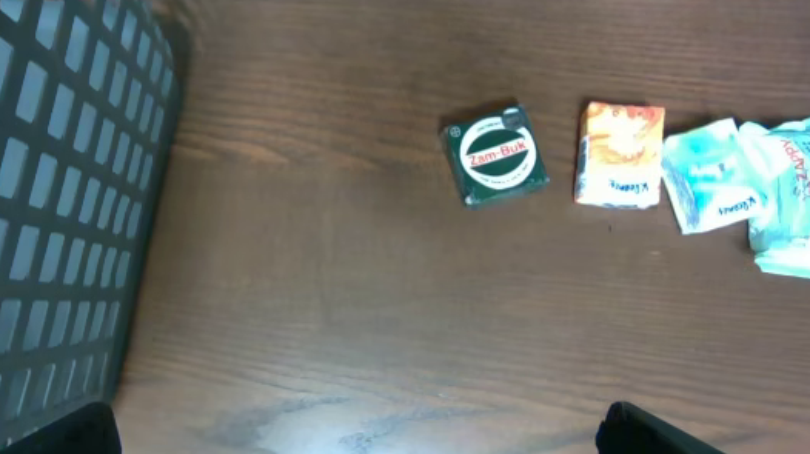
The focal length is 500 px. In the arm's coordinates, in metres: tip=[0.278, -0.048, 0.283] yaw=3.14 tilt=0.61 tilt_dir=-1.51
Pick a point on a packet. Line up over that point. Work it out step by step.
Packet: pixel (796, 231)
Going straight down, the gripper lands at: (368, 355)
Gap right in the picture: about 0.296 m
Gap up in the picture: about 0.088 m
Picture right, in the arm's axes = (cos(yaw), sin(yaw)) = (cos(3.14), sin(3.14)) = (-1.000, 0.002)
Picture up, in the arm's axes = (-sin(yaw), cos(yaw)) = (-0.002, -1.000)
Move = gap right * picture right + gap up * picture up = 0.296 * (-1.000, 0.002) + 0.088 * (-0.002, -1.000) = (-0.296, -0.087) m
Target = tip + move = (0.278, -0.048) + (-0.296, -0.087) = (-0.018, -0.135) m
Length of the move = sqrt((-0.296)^2 + (-0.087)^2) = 0.309 m
Lined up before the move (within 0.02 m)? 0.309 >= 0.02, so no
